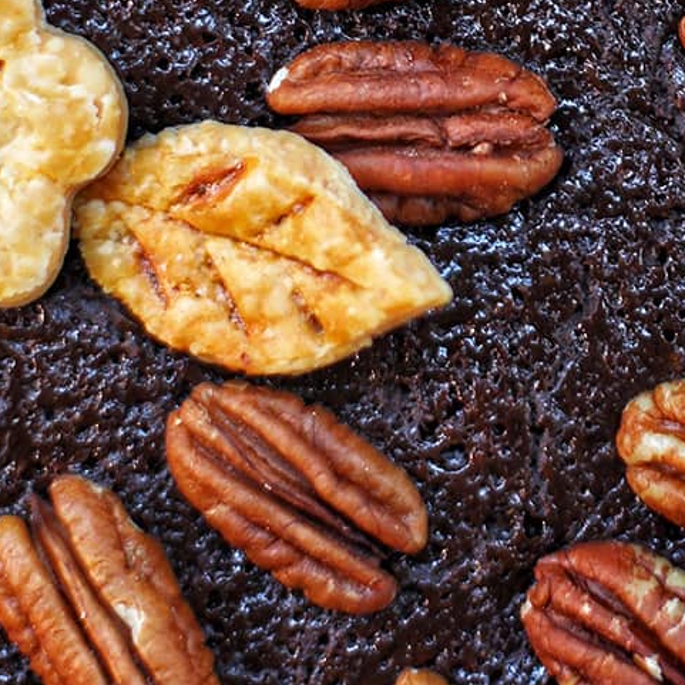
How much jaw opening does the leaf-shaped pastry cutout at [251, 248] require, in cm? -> approximately 2.2cm
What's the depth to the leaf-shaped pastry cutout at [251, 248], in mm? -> approximately 275mm
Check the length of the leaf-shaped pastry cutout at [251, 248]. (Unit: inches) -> approximately 1.4in
